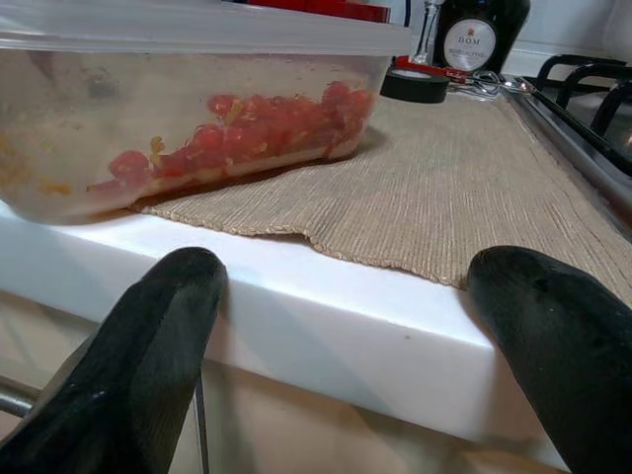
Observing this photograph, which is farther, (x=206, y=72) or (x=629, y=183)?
(x=629, y=183)

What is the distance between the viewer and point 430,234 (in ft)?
0.45

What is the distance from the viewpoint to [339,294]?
107 millimetres

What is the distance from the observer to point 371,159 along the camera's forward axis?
19.9 cm

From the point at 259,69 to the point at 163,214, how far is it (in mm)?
61

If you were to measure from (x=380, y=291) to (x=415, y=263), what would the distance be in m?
0.02

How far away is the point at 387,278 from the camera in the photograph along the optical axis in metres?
0.11

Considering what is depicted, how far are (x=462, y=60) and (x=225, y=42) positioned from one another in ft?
1.40

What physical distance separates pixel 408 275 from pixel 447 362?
27 millimetres

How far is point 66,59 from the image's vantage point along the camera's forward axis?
0.10m

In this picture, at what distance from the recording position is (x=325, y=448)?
15.8 centimetres

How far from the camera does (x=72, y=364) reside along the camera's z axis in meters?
0.06

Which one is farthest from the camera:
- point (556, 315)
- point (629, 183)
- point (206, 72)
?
point (629, 183)

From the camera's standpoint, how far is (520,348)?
0.265 feet

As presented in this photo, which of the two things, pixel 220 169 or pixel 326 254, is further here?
pixel 220 169

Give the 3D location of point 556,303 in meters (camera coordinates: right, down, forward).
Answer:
(0.043, 0.013, 0.071)

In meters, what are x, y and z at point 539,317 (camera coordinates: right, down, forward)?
(0.042, 0.016, 0.075)
